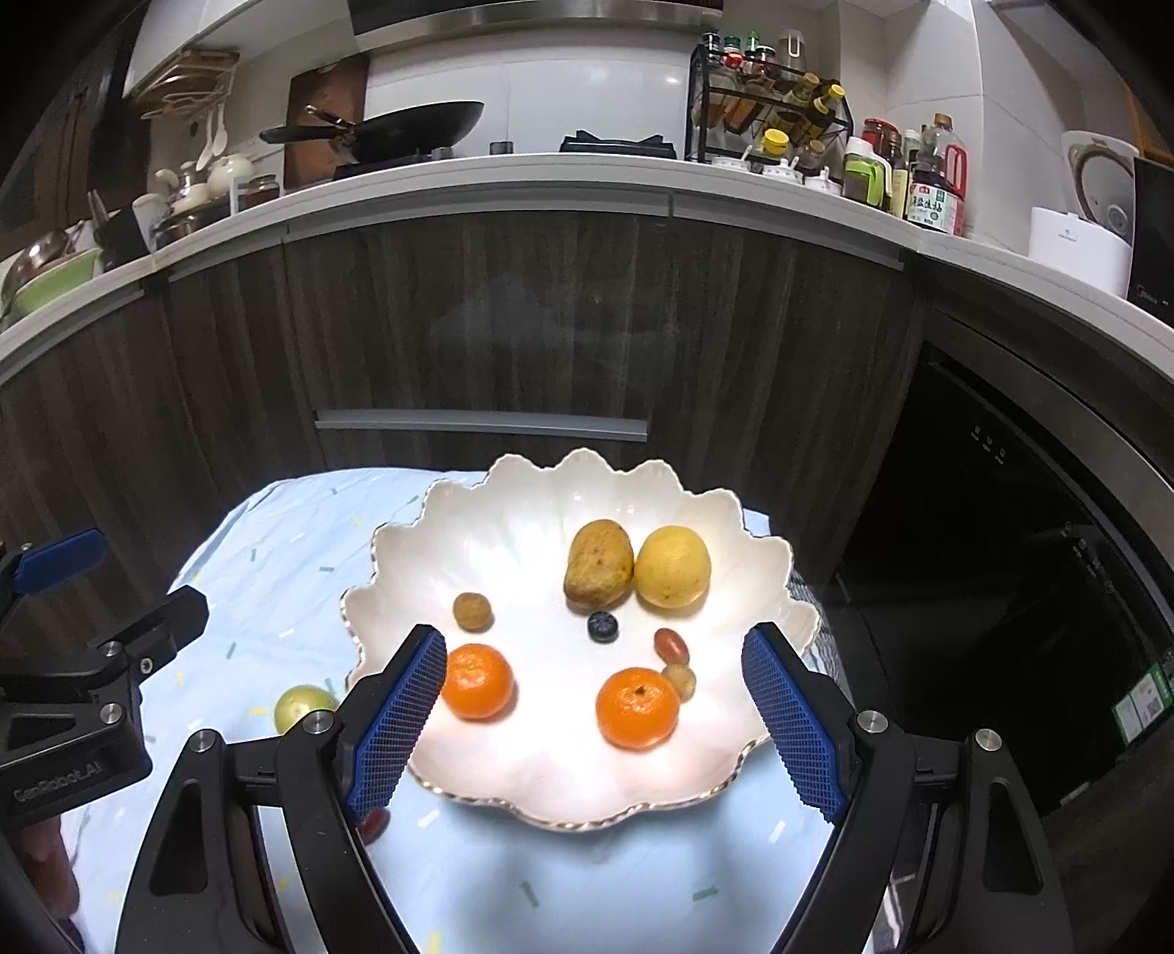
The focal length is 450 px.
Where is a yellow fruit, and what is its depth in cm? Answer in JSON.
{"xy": [674, 568], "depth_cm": 29.1}
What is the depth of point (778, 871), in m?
0.17
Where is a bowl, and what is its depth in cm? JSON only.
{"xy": [495, 538], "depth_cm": 34.8}
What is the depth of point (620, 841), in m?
0.19
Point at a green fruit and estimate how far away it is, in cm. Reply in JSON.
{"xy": [299, 700], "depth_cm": 20.2}
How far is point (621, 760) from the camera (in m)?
0.23
